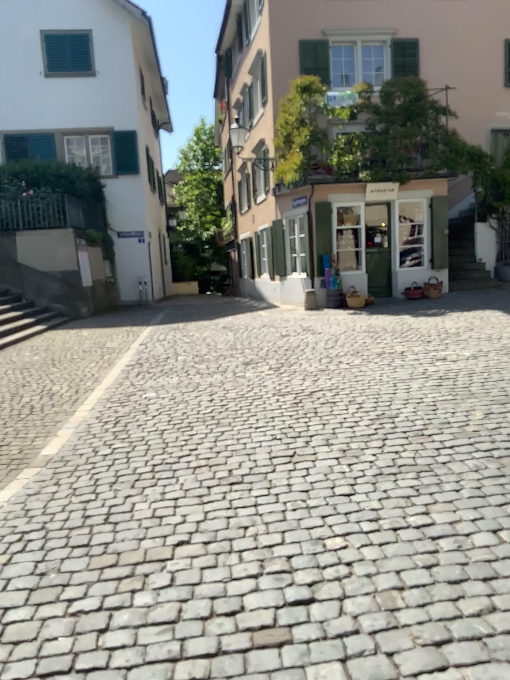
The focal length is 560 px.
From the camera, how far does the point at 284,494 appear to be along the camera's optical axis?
357cm

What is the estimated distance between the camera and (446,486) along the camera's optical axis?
3.46 meters

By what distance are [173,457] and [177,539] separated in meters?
1.31

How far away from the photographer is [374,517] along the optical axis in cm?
315

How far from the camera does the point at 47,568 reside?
2936mm

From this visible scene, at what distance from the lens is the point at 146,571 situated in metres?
2.81

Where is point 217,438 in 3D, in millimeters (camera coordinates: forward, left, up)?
(4691, 322, -844)

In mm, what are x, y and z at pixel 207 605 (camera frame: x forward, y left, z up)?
(2490, 218, -1196)

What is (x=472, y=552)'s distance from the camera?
2.71 metres

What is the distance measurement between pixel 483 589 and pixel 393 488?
43.5 inches

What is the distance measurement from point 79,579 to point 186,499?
3.04ft

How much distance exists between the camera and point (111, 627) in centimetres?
240

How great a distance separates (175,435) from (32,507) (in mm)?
1395

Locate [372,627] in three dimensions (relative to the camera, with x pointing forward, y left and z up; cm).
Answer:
(225, -47, -117)

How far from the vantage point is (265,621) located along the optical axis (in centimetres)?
234

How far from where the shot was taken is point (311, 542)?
9.68 feet
